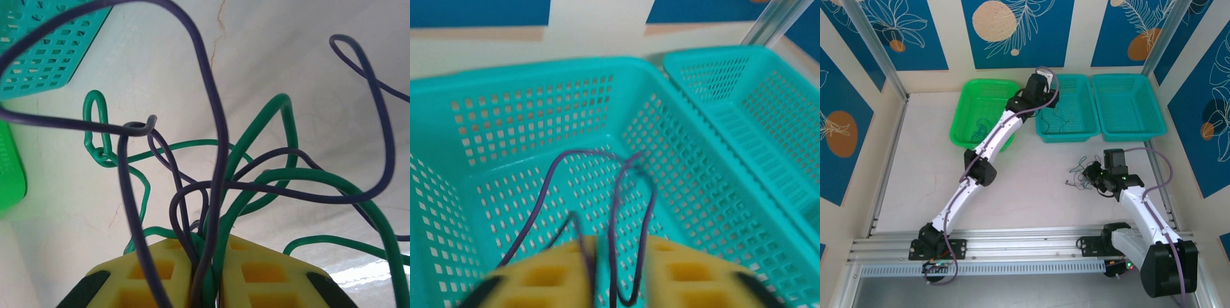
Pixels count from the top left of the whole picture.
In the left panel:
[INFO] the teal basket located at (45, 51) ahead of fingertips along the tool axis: 14.5 cm
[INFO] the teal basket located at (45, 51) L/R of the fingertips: left
